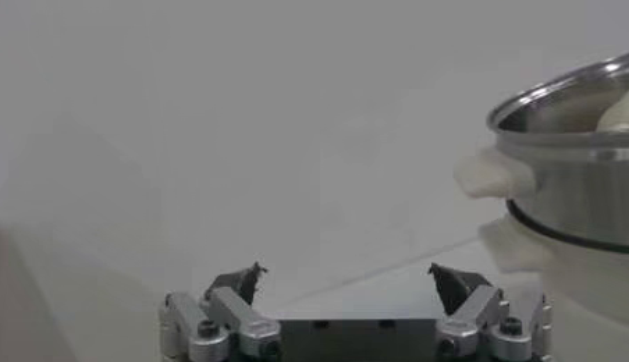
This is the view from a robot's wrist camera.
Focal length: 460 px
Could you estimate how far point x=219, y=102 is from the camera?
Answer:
0.608 meters.
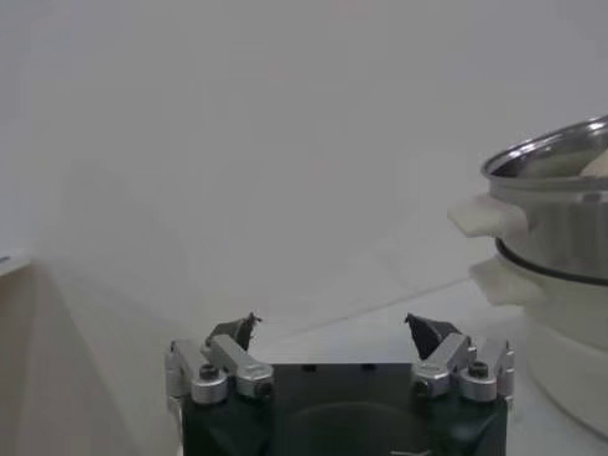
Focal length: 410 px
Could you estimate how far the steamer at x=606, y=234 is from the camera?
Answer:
0.249 meters.
